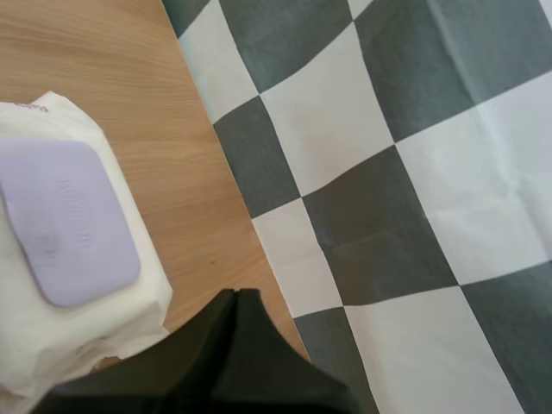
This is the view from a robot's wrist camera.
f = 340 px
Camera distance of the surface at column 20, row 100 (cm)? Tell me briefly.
Roughly 29.0 cm from the viewpoint.

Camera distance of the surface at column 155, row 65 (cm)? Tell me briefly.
Roughly 43.9 cm from the viewpoint.

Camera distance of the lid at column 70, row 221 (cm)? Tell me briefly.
Roughly 21.3 cm from the viewpoint.

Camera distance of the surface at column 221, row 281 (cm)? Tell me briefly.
Roughly 39.5 cm from the viewpoint.

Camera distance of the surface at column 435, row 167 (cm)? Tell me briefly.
Roughly 32.0 cm from the viewpoint.

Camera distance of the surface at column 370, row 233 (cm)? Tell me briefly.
Roughly 38.2 cm from the viewpoint.

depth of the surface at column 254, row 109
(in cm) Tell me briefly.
It's 46.2 cm away.

